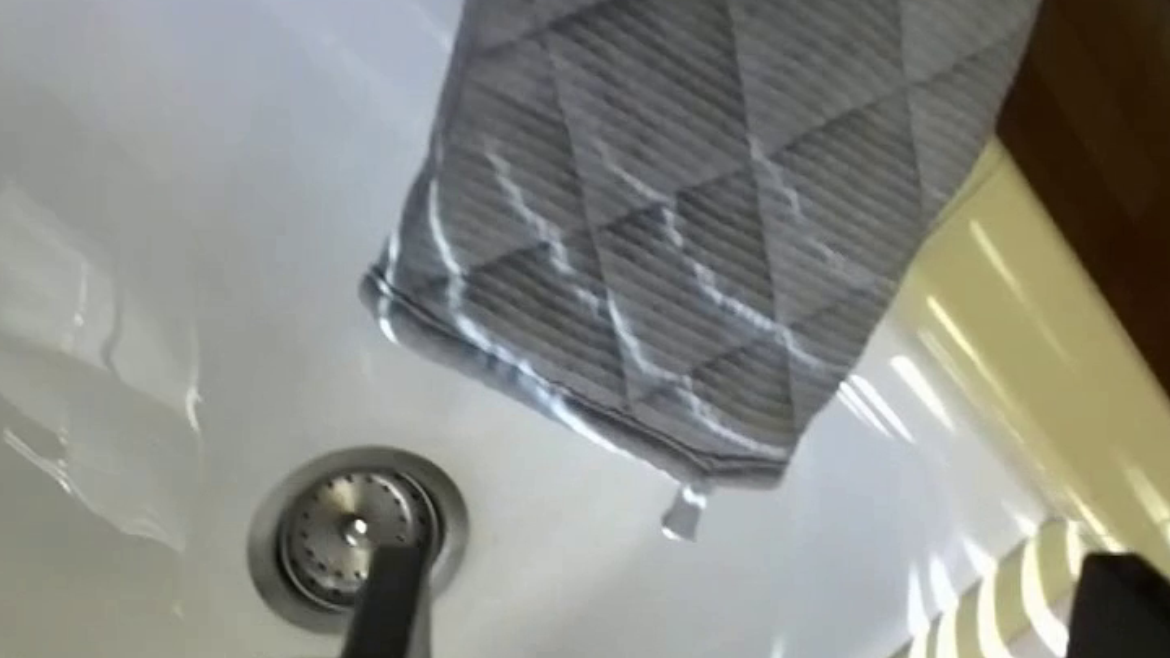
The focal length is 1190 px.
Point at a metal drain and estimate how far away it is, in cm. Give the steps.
Pixel: (369, 499)
Opposite edges: (252, 575), (457, 492)
Apparent size = sqrt((457 - 252)**2 + (575 - 492)**2) = 221 px
True size ~ 11.0 cm
Distance = focal length * true size / apparent size = 1190 * 11.0 / 221 = 59.2 cm
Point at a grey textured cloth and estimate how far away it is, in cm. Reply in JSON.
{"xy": [745, 31], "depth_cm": 29.3}
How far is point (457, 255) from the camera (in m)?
0.30
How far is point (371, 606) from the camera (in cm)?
13.7
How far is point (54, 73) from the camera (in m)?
0.46
